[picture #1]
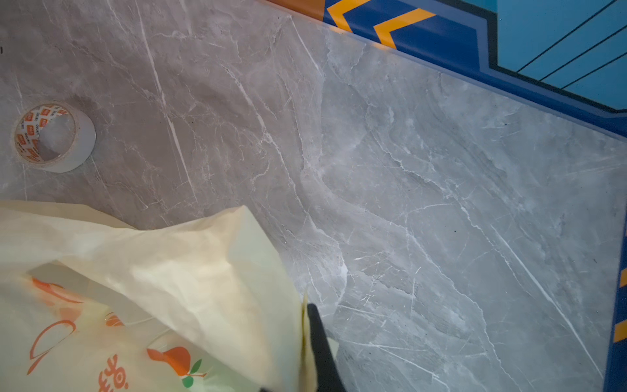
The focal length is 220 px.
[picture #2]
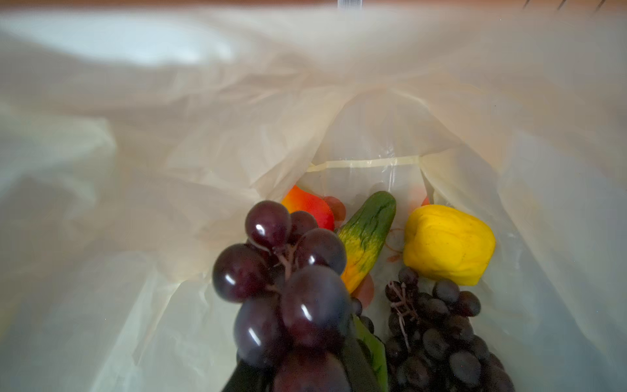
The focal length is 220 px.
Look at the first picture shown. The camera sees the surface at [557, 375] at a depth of 29.8 centimeters.
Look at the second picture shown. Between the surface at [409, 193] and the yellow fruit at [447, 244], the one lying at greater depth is the surface at [409, 193].
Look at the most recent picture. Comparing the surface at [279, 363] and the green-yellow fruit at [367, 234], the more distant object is the green-yellow fruit at [367, 234].
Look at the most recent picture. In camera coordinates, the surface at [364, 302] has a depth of 23.3 centimeters.
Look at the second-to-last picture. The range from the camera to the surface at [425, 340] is 29.9 centimeters.
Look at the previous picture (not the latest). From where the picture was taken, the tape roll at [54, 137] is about 32.8 centimeters away.
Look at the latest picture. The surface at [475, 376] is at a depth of 14.4 centimeters.
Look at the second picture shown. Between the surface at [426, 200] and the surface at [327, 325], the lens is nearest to the surface at [327, 325].
